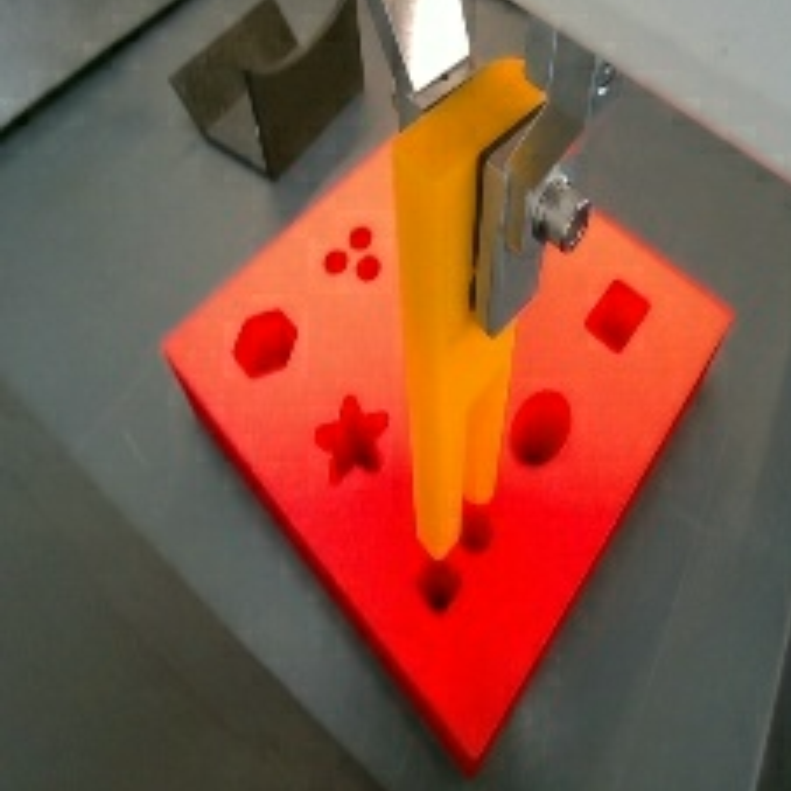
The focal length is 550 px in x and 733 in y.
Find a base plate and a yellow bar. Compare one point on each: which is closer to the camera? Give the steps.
Base plate: pixel (295, 365), depth ≈ 29.4 cm
Yellow bar: pixel (456, 376), depth ≈ 15.7 cm
Compare the depths: 15.7 < 29.4
Closer: yellow bar
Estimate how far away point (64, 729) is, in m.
0.197
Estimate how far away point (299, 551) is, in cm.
29.8
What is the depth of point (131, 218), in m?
0.420
